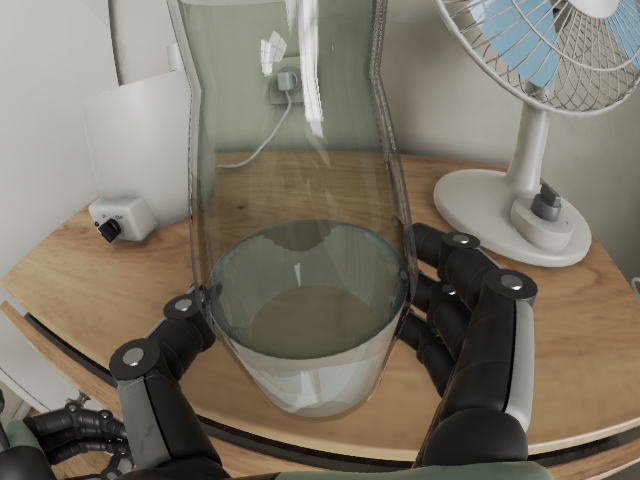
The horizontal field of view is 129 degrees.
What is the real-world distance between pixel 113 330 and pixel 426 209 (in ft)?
1.08

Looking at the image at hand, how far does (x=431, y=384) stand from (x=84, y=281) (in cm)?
32.9

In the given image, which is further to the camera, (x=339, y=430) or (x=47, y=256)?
(x=47, y=256)

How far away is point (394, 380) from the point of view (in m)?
0.15

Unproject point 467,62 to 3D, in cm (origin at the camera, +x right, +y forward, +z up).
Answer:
(24.0, 35.6, 28.8)

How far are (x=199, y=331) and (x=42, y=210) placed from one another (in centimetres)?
54.9

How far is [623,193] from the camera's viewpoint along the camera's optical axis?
36.6 cm

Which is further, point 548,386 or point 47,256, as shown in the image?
point 47,256

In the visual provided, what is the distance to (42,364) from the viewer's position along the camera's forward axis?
13.21 inches

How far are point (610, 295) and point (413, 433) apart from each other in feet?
0.77

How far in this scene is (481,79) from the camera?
365mm

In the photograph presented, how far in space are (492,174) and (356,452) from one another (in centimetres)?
32.9

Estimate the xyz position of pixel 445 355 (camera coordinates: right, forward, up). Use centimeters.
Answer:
(5.2, 10.4, -4.8)

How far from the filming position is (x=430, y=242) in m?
0.11

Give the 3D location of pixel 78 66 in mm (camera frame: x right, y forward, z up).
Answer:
(-503, 358, 361)

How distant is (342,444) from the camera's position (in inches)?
4.63

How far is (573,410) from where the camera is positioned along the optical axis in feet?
0.33

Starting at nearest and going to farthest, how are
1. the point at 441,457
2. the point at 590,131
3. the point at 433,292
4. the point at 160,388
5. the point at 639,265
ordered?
the point at 441,457 < the point at 160,388 < the point at 433,292 < the point at 590,131 < the point at 639,265

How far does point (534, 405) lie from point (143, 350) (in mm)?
200

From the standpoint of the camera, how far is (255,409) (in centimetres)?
13.5

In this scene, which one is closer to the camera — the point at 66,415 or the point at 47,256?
the point at 66,415

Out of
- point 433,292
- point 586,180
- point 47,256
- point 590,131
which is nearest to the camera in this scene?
point 433,292

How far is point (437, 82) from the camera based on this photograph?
0.39 m
